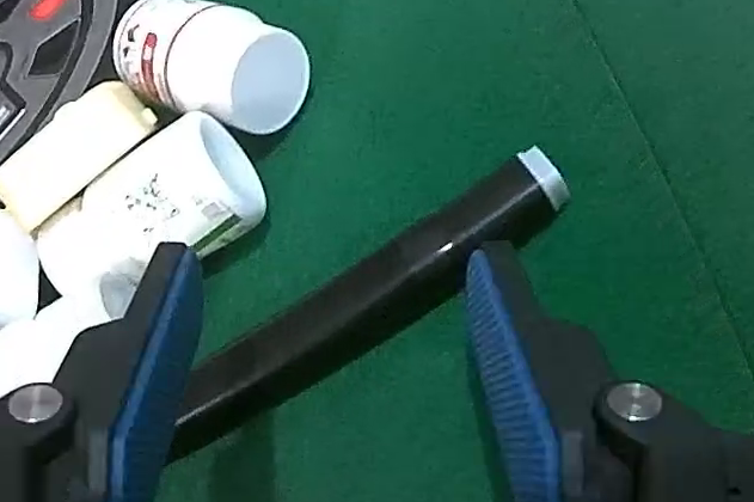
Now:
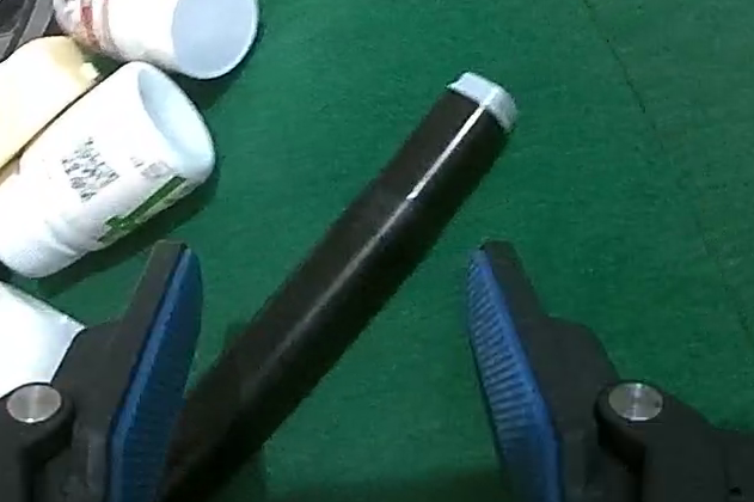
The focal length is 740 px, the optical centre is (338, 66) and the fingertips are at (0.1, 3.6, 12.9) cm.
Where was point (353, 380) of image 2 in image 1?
[378, 412]
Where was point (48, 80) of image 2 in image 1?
[113, 124]
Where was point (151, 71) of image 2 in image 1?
[210, 121]
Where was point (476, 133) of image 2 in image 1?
[524, 205]
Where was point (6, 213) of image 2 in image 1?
[67, 247]
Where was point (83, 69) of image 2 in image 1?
[144, 115]
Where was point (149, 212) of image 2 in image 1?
[207, 248]
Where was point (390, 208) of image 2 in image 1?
[422, 252]
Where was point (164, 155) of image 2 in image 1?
[223, 196]
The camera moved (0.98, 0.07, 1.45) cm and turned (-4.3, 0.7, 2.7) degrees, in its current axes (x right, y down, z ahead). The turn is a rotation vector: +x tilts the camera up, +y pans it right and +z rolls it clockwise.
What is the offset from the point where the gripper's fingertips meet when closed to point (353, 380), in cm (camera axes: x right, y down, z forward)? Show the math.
Same point in image 1: (378, 412)
Lens distortion: too large to triangulate
Depth: about 13.4 cm
Right of the camera: about 0.3 cm
Down from the camera: about 6.1 cm
From the fingertips = (right, down, depth) - fingertips = (0.3, 6.1, 13.4) - (0.1, 3.6, 12.9) = (0.2, 2.5, 0.5) cm
Would closing now pinch that exact spot? no
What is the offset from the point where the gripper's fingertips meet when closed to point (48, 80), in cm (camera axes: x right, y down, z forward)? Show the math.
Same point in image 1: (113, 124)
Lens distortion: too large to triangulate
Depth: about 18.0 cm
Right of the camera: about -7.5 cm
Down from the camera: about 0.4 cm
From the fingertips = (right, down, depth) - fingertips = (-7.5, 0.4, 18.0) - (0.1, 3.6, 12.9) = (-7.6, -3.2, 5.1) cm
Would closing now pinch that exact spot? no
